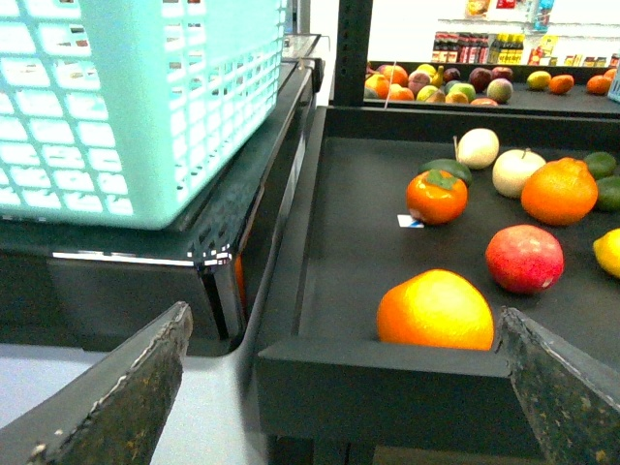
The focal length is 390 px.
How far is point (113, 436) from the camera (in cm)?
6.8
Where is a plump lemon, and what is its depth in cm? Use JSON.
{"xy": [605, 246], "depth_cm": 46.4}
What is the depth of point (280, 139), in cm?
38.4
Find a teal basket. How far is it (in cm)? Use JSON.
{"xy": [130, 99], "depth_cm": 16.2}
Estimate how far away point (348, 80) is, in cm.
109.8
